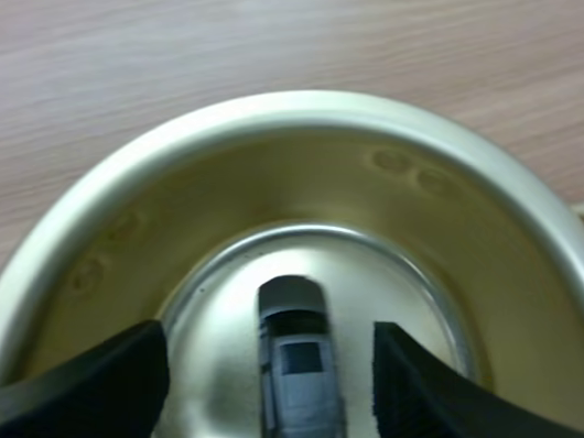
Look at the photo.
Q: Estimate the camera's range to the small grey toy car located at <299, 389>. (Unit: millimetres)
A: 126 mm.
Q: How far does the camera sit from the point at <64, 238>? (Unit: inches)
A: 4.5 in.
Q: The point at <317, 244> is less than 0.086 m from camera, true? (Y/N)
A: N.
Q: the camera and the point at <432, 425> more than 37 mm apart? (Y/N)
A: Y.
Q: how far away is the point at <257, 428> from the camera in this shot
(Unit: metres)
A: 0.158 m.
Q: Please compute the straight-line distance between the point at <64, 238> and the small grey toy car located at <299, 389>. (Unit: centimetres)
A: 7.7 cm.
